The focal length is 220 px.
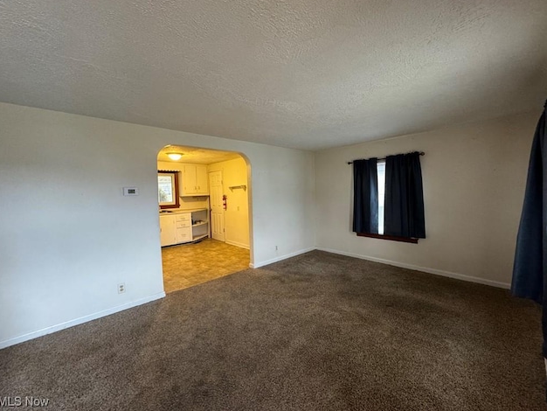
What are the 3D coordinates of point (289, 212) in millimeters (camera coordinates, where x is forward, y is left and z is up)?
(4848, -352, -159)

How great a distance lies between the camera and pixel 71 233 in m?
2.48

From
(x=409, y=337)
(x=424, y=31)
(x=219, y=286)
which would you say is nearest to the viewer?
(x=424, y=31)

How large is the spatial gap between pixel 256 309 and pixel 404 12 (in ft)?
9.51

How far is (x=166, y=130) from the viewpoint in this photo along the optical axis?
3.11 meters

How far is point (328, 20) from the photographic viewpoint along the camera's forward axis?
120 centimetres

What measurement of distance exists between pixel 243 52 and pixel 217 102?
0.87 meters

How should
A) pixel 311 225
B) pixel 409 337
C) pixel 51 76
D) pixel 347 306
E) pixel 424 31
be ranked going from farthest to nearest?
pixel 311 225
pixel 347 306
pixel 409 337
pixel 51 76
pixel 424 31

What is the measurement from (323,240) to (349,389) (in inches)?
149

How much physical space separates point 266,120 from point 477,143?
306 centimetres

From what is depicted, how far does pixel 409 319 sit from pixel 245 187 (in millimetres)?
4205

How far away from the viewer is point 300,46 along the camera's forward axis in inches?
55.6

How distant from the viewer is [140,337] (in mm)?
2231

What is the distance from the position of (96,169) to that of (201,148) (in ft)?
4.47

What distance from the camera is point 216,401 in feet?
5.00

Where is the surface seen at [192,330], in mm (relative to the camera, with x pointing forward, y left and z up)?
(2329, 834, -1294)

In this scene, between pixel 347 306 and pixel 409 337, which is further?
pixel 347 306

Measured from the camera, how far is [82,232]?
2545 millimetres

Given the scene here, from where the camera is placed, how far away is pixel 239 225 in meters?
5.93

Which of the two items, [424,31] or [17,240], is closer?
[424,31]

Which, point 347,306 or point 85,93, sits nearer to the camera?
point 85,93

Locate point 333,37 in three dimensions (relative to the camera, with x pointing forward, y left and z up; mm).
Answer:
(1334, -359, 1009)

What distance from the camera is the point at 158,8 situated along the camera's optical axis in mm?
1100
